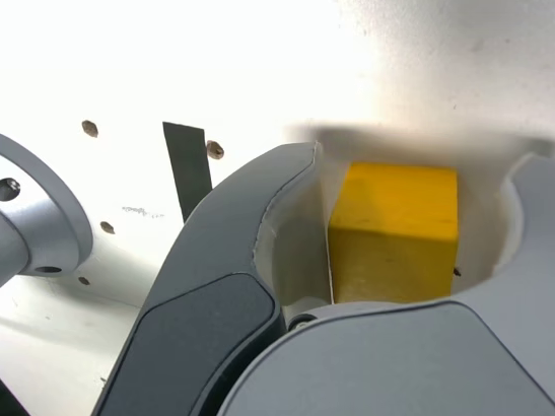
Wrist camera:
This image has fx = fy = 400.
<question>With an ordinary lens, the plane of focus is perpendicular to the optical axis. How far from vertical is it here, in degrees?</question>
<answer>46</answer>
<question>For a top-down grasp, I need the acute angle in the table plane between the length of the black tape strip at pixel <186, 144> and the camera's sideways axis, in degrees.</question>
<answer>87</answer>
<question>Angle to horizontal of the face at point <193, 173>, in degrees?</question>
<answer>0</answer>
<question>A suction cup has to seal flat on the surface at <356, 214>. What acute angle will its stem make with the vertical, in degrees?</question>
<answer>88</answer>
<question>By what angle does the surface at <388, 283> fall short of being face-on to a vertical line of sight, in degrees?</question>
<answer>4</answer>
